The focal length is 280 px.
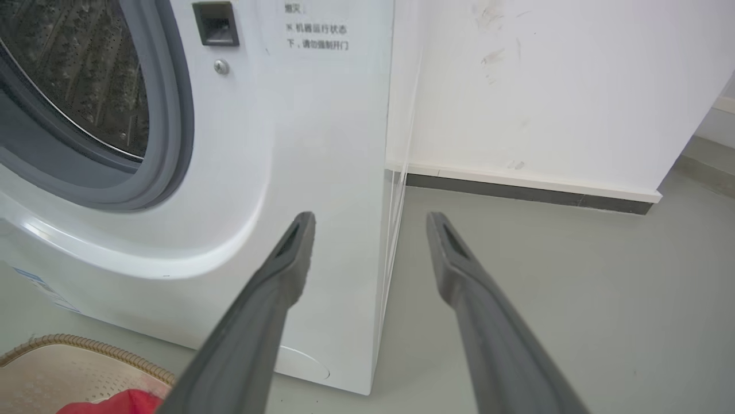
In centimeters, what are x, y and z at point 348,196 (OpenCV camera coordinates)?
(-1.1, -0.5, 18.4)

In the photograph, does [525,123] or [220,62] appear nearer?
[220,62]

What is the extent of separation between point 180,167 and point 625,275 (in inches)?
33.31

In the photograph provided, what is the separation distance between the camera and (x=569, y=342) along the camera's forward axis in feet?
1.616

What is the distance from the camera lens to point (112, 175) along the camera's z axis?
1.026ft

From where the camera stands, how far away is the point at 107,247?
33.5 cm

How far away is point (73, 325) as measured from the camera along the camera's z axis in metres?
0.506

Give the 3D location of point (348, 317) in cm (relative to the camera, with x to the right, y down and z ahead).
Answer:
(-1.7, 11.2, 27.9)

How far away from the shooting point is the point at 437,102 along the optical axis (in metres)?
0.725

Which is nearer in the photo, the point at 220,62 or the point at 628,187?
the point at 220,62

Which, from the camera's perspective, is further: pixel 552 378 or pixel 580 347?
pixel 580 347

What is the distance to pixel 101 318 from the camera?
46.8 centimetres

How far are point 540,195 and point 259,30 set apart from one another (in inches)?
33.58

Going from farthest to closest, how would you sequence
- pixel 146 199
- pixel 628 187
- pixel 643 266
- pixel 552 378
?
pixel 628 187
pixel 643 266
pixel 146 199
pixel 552 378

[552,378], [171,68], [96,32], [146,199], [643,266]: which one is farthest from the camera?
[643,266]

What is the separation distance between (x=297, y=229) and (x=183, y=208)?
0.220 metres

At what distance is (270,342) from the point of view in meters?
0.067

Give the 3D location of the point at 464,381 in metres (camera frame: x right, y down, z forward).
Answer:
(0.158, 0.283, 0.444)

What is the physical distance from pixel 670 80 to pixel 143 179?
95.7 centimetres

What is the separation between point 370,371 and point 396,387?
0.122m

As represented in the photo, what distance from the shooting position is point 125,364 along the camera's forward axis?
0.325 metres

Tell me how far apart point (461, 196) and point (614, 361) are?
0.499 metres

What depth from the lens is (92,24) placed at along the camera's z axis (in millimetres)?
447
